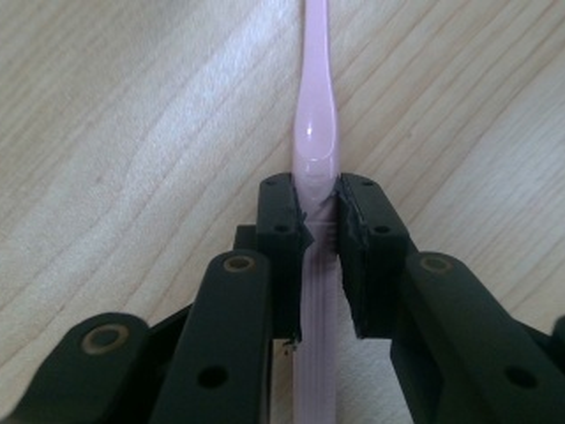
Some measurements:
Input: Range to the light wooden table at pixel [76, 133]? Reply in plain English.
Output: About 109 mm.
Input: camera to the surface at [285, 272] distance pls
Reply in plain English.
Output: It's roughly 80 mm from the lens.
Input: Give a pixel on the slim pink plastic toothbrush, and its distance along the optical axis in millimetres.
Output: [316, 133], 95 mm
